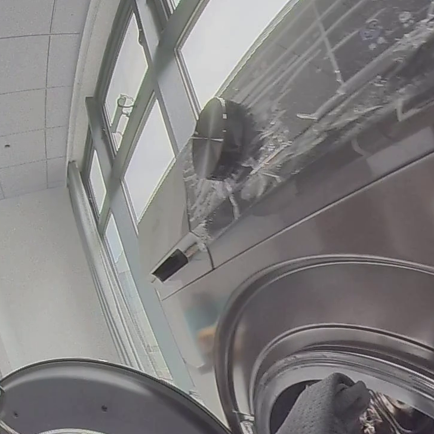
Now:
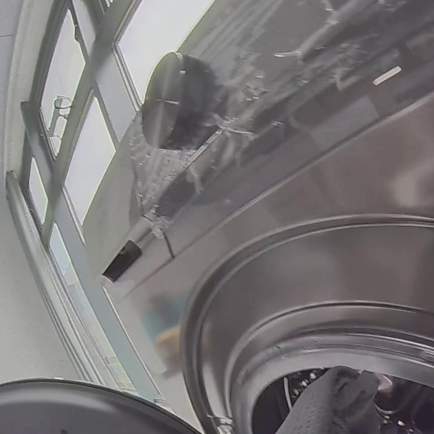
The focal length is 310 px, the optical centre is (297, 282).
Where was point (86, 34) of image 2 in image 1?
[150, 39]
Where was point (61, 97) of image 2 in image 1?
[124, 96]
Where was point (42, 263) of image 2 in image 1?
[96, 250]
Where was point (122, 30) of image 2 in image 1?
[184, 36]
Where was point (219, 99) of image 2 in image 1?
[254, 144]
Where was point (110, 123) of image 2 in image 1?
[170, 127]
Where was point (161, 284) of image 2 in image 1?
[204, 287]
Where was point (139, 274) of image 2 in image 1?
[185, 277]
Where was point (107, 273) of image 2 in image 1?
[157, 273]
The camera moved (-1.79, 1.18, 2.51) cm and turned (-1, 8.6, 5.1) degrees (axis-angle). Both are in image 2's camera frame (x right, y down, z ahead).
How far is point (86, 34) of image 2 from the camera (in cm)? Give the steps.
In image 1: (150, 39)
Lens distortion: too large to triangulate
Depth by eye ≈ 110.5 cm
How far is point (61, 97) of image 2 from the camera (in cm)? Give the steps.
In image 1: (124, 96)
Lens distortion: too large to triangulate
Depth by eye ≈ 156.5 cm
